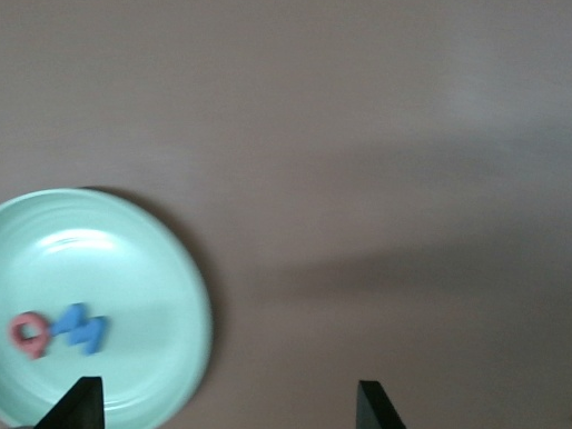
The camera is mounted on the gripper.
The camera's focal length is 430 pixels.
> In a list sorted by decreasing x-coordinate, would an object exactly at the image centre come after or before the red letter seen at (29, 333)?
Before
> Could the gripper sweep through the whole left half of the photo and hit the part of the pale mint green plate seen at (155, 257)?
Yes
